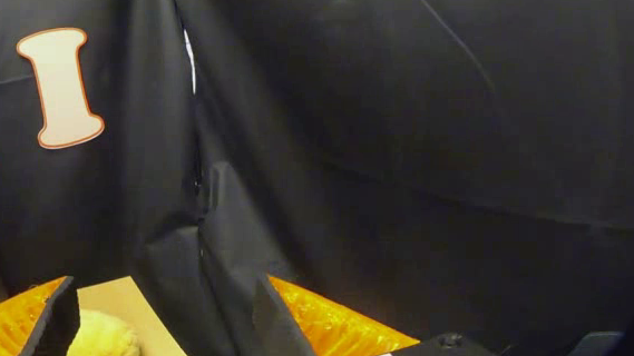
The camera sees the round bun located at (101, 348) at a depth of 45.4 cm.
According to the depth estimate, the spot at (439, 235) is 54.8 cm from the camera.
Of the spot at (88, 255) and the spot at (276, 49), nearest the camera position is the spot at (276, 49).
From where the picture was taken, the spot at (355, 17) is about 47.7 cm away.
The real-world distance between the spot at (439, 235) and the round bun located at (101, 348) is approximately 57.5 cm.
